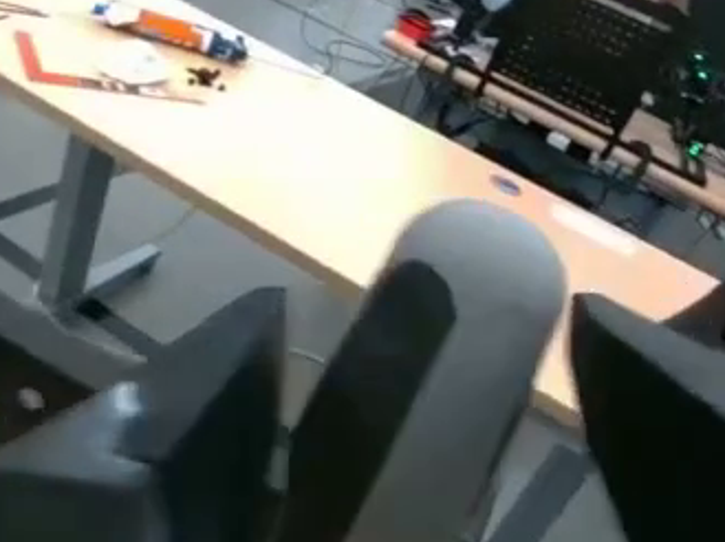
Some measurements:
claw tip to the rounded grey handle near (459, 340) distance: 1.7 cm
